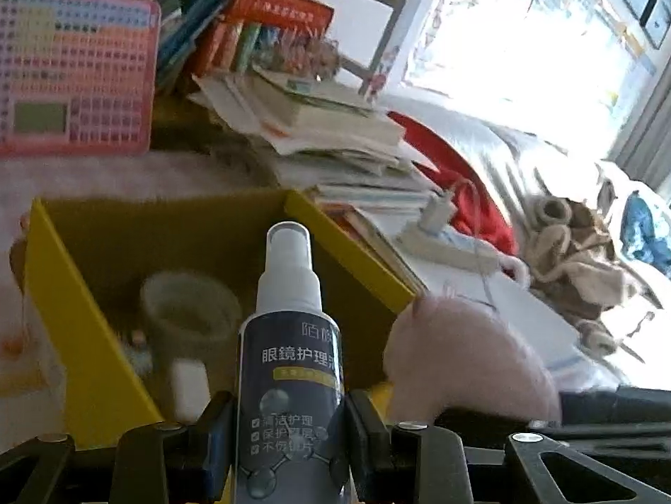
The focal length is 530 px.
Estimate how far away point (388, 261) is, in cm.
68.8
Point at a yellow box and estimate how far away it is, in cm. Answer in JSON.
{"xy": [79, 324], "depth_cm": 27.6}
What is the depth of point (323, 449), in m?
0.126
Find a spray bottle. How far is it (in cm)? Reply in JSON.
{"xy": [292, 353], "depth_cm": 14.3}
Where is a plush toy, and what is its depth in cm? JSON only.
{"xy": [470, 361], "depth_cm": 21.8}
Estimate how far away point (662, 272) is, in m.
2.492
